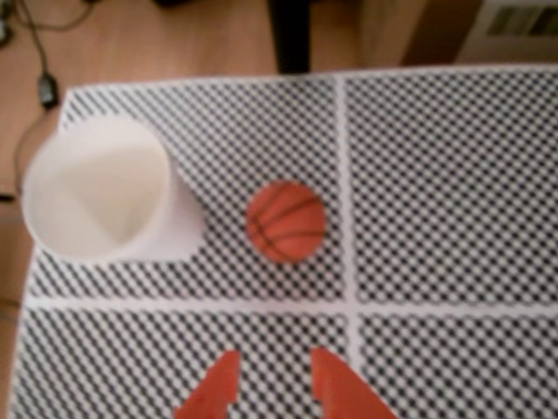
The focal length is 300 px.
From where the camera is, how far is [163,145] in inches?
7.01

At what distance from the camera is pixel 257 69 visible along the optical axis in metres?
0.84

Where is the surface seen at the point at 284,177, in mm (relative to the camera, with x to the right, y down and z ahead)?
(6, -33, 265)

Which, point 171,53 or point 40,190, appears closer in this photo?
point 40,190

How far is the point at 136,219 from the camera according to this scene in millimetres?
255

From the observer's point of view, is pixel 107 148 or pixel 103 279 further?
pixel 103 279

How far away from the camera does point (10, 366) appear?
0.74 metres

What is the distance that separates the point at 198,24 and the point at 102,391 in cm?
95.8

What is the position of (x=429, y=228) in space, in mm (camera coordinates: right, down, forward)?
(121, 11, 243)

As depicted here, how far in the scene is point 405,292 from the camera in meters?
0.23

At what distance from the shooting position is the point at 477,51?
421 mm

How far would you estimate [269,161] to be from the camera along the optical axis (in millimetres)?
270

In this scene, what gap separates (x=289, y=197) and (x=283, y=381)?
0.14 m

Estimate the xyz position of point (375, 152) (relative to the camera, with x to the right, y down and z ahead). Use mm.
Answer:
(84, -54, 262)

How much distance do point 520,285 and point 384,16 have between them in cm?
50.5

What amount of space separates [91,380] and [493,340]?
1.011 feet

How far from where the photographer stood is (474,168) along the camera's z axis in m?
0.25

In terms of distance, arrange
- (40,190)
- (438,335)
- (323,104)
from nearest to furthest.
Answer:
(40,190), (438,335), (323,104)

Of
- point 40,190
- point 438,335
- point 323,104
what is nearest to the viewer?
point 40,190

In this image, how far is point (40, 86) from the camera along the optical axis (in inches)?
34.69

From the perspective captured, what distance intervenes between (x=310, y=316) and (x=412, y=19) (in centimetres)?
39.4

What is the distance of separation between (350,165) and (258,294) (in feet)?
0.44

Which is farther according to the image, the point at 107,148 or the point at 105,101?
the point at 105,101
